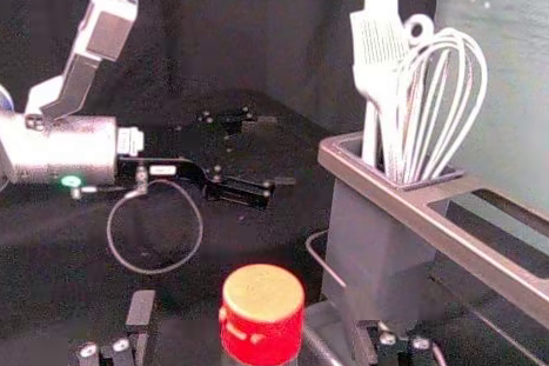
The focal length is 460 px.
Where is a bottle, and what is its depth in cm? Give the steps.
Pixel: (261, 295)
Opposite edges: (221, 331), (300, 333)
Size in pixels = √((300 - 221)² + (333 - 331)²) = 79 px
True size ≈ 2.8 cm
Distance = focal length × true size / size in pixels = 460 × 2.8 / 79 = 16.3 cm
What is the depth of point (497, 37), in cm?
75.5
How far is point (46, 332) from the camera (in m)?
0.357
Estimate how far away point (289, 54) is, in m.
0.881
